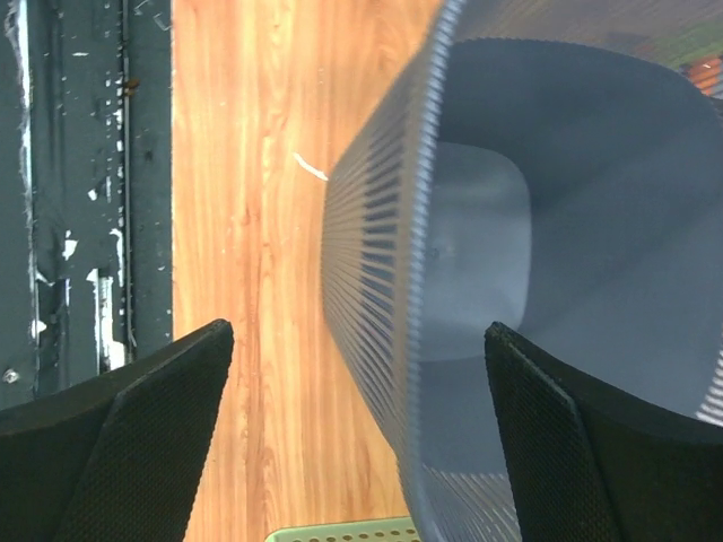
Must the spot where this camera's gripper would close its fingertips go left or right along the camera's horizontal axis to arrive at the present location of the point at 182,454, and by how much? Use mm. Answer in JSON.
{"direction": "left", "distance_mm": 41}

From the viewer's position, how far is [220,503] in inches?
16.42

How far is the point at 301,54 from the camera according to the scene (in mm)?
405

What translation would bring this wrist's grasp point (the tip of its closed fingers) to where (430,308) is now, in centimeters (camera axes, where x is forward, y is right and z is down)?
(29.8, 6.6, 1.6)

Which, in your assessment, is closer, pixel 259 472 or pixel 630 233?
pixel 630 233

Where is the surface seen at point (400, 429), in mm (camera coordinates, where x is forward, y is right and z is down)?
(139, 11, 45)

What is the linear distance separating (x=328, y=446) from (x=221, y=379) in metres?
0.32

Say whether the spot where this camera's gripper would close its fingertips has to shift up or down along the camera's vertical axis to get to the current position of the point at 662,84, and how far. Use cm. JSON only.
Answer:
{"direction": "up", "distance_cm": 12.7}

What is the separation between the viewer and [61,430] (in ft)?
0.24

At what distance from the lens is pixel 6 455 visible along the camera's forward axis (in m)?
0.06

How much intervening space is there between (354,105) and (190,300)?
21.5cm

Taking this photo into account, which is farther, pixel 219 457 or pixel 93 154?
pixel 219 457

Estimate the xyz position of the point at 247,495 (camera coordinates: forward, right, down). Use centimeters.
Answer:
(42.2, -9.7, 19.4)

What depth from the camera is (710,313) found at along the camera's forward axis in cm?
28.7

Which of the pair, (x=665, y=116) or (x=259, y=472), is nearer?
(x=665, y=116)

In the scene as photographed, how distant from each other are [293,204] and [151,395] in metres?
0.32

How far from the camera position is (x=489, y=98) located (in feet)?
1.07

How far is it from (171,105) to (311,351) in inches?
9.11

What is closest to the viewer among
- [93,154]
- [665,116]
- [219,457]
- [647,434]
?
[647,434]

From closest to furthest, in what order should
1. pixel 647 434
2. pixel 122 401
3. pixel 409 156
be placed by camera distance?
pixel 647 434 → pixel 122 401 → pixel 409 156

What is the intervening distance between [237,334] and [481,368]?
0.22 meters

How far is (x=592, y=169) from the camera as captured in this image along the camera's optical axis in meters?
0.37

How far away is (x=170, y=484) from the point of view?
0.11 m

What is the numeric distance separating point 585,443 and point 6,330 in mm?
418

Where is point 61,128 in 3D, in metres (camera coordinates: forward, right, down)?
(0.369, -0.225, -0.108)

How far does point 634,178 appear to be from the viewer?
335 millimetres

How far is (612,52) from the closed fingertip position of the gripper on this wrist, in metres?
0.22
